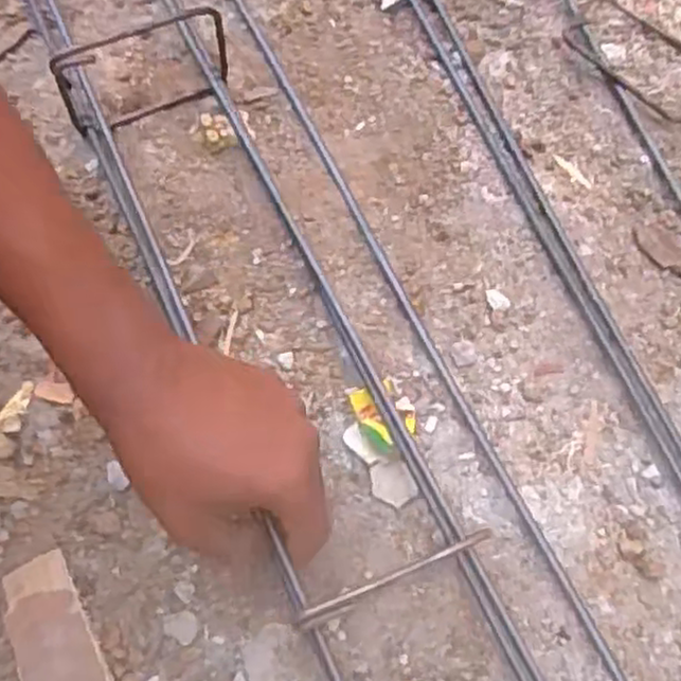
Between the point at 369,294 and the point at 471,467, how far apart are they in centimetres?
13.6

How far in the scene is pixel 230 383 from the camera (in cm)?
36.4

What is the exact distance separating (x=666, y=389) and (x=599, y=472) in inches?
3.01

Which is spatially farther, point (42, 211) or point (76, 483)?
point (76, 483)

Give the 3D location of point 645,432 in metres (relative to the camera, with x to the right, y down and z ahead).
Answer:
(0.199, 0.061, 0.494)

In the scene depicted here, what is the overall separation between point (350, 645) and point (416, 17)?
1.554 ft

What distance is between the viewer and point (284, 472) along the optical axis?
0.355 meters

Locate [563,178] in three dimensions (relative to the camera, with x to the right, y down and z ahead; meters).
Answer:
(0.162, -0.116, 0.566)

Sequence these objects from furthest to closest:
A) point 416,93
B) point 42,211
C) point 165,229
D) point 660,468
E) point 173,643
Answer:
point 416,93, point 165,229, point 660,468, point 173,643, point 42,211

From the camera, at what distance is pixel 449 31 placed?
62.2 cm

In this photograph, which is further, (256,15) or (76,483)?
(256,15)

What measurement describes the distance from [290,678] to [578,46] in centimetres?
50.2

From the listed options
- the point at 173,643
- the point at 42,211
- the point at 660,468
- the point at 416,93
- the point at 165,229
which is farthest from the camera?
the point at 416,93

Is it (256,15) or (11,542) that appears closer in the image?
(11,542)

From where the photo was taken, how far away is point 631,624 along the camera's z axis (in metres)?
0.439

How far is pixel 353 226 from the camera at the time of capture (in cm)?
54.4

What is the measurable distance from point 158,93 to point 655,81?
37.3 cm

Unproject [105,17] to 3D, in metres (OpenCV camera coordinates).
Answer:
(-0.181, -0.247, 0.623)

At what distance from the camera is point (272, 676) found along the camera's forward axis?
0.430m

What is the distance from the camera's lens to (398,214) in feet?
1.803

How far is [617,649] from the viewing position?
434mm

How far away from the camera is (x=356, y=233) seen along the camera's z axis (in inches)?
21.38

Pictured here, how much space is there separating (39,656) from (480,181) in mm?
422
